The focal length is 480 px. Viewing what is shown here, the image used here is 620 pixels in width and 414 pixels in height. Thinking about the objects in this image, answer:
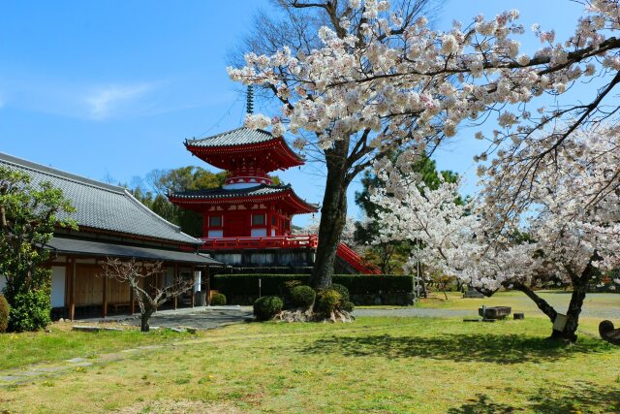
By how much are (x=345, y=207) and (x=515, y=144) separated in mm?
11019

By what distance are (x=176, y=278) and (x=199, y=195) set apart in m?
8.32

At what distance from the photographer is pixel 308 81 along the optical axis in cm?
537

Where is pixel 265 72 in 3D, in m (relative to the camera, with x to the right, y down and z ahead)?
(-0.54, -1.64, 5.86)

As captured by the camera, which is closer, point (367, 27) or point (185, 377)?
point (367, 27)

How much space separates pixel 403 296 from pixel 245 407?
65.7 feet

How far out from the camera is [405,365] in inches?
302

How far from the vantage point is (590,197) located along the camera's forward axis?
8.79 m

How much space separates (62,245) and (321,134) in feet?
39.5

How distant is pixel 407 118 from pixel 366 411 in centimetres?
317

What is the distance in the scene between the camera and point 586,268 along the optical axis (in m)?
9.61

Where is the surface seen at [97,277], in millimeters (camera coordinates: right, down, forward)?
(-8244, 2742, 18688)

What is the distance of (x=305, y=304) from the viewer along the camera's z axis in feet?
52.2

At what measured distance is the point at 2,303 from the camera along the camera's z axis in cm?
1114

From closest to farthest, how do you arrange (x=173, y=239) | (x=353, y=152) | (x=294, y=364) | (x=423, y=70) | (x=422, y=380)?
(x=423, y=70), (x=422, y=380), (x=294, y=364), (x=353, y=152), (x=173, y=239)

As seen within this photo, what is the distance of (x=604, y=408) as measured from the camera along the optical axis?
5.11 metres

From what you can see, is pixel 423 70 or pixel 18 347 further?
pixel 18 347

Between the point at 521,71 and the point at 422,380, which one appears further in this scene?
the point at 422,380

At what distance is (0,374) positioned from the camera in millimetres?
6801

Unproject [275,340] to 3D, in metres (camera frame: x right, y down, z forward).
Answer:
(-0.78, 3.04, 10.97)

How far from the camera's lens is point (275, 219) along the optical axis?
3023 centimetres

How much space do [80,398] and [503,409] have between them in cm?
467

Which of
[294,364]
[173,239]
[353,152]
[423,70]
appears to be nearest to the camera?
[423,70]
